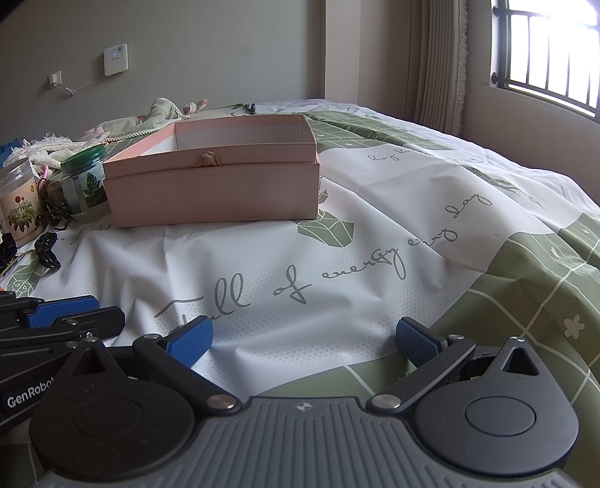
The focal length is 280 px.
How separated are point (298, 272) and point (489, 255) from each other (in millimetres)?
125

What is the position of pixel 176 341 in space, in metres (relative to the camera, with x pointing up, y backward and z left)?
(-0.033, -0.093, 0.048)

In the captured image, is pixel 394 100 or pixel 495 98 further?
pixel 394 100

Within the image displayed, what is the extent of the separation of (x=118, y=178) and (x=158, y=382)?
20.7 cm

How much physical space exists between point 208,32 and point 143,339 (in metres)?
1.590

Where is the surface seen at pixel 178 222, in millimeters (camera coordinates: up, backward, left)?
(28, -228, 111)

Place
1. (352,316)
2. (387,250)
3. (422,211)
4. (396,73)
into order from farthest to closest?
(396,73) → (422,211) → (387,250) → (352,316)

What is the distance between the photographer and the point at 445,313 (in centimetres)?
14.4

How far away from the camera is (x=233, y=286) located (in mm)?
165

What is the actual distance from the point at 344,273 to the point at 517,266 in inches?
4.33

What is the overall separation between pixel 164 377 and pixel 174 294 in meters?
0.102

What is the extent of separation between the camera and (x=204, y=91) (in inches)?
48.72

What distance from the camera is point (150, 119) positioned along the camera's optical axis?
0.721m

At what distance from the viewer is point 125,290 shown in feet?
0.520

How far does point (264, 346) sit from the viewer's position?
134mm

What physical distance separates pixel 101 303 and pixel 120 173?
0.116 metres

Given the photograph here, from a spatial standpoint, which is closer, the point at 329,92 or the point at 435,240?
the point at 435,240

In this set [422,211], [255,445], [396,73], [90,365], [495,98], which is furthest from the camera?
[396,73]

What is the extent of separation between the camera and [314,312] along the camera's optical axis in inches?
5.89

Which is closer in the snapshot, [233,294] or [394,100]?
[233,294]

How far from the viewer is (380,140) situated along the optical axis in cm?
44.1

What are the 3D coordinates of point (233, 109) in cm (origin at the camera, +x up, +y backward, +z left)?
(62.2, -106.4, 30.5)

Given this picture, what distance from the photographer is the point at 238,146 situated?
200 mm
